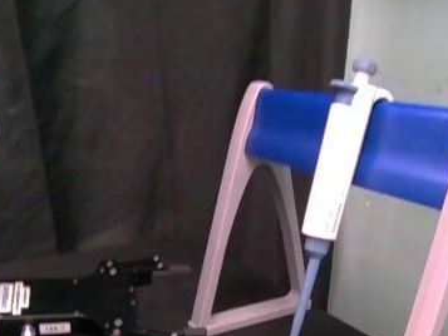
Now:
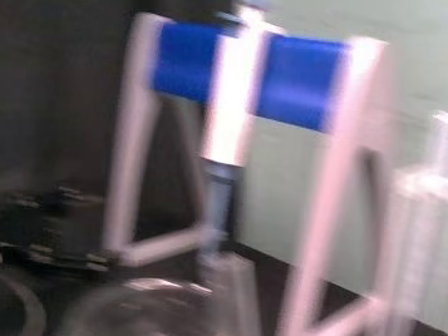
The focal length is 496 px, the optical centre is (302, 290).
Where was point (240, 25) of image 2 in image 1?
[349, 92]
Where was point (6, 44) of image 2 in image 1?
[121, 109]
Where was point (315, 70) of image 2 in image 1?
[429, 140]
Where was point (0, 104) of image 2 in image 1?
[109, 164]
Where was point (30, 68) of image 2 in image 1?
[140, 131]
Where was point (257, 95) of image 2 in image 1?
[361, 165]
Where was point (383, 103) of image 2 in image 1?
out of view
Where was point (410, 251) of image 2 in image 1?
out of view
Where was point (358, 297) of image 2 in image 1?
out of view
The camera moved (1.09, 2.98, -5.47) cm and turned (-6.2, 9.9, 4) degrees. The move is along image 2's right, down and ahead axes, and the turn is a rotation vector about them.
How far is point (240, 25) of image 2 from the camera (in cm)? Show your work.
In image 1: (349, 92)
Lens distortion: small
Corrected for the turn = (349, 92) rotated by (6.2, -9.9, -4) degrees = (247, 26)
Disparity in x = 247 − 240 = 7 px, too small to triangulate
Depth ≈ 40.4 cm
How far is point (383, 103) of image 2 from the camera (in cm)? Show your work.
In image 1: out of view, so can't triangulate
Depth ≈ 40.1 cm
